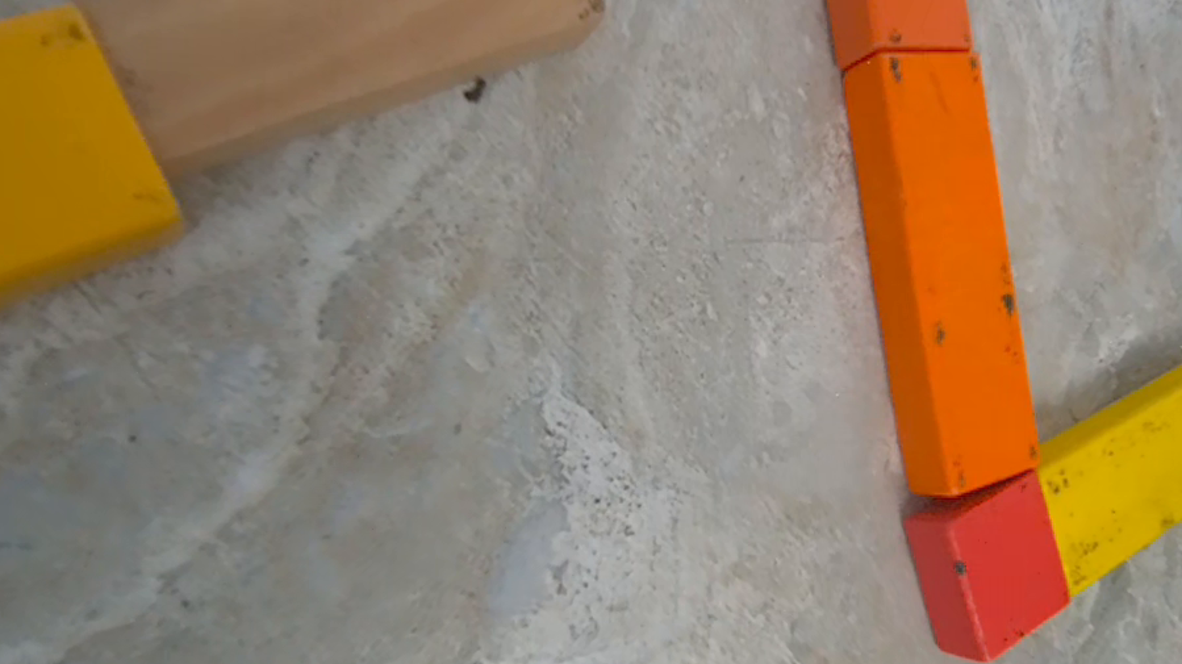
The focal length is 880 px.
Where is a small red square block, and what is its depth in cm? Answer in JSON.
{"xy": [988, 566], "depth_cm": 19.0}
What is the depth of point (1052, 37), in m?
0.23
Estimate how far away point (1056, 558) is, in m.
0.20
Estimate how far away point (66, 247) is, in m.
0.11
